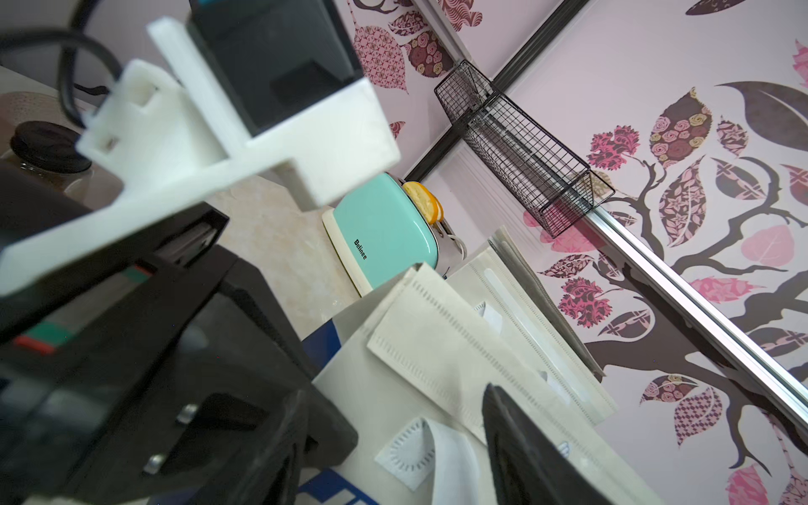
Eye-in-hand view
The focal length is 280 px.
Move the end effector until it points at the white handle @ column 440, row 459 — how far in each direction, sideways and vertical? Roughly is fine. Right by 0.02 m / down by 0.04 m
How far is the white handle @ column 440, row 459 from me, looking through this camera? Roughly is fine. 0.12 m
